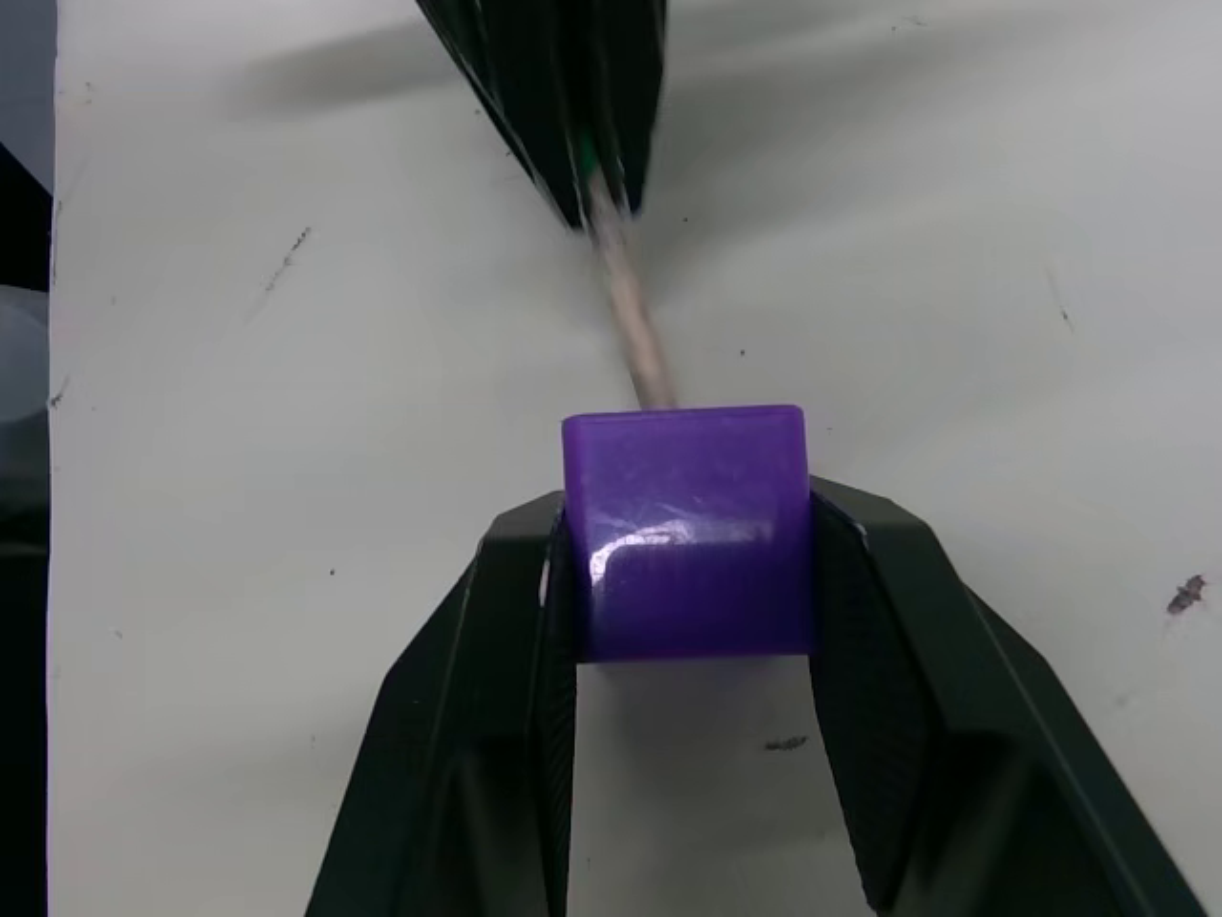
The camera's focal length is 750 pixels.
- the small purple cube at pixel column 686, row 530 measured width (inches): 1.0
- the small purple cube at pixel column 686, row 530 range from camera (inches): 3.3
